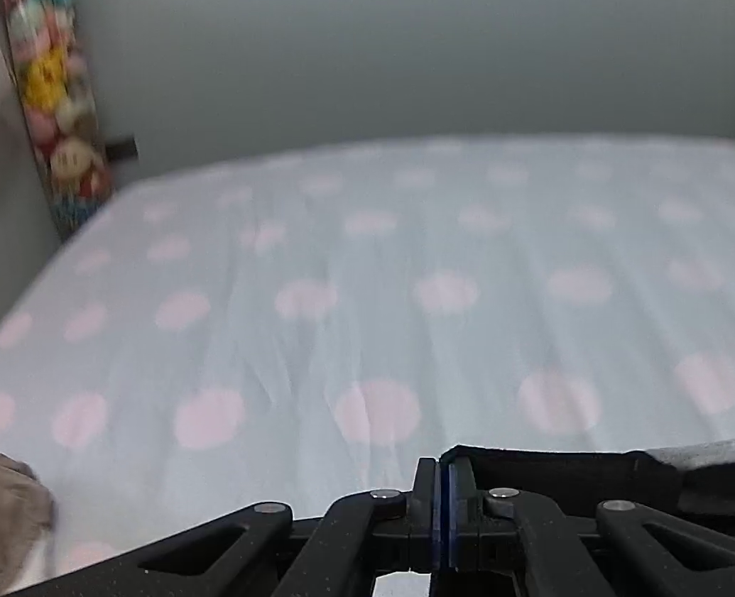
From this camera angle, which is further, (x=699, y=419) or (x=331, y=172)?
(x=331, y=172)

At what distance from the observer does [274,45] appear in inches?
62.97

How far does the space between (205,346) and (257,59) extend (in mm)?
1413

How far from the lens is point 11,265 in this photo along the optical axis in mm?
1524

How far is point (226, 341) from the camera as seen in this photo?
52.4 centimetres

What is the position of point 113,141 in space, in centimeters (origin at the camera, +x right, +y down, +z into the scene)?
(-99.8, -61.3, 181.3)

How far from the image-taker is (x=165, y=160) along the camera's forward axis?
1.85 meters

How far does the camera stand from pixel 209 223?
786mm

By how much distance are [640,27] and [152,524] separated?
1847mm

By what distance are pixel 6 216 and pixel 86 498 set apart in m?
1.59

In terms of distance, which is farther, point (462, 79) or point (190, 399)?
point (462, 79)

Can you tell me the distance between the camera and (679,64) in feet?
4.77

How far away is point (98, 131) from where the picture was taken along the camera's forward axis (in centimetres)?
175.1

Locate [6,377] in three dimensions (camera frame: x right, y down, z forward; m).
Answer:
(-0.455, 0.084, 0.539)

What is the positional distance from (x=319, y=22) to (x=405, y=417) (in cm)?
153.0

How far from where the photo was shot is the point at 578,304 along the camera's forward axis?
50.3cm

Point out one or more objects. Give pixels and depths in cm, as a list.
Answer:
- bed (444,309): 52.1 cm

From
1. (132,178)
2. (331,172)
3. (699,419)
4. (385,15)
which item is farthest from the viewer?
(132,178)
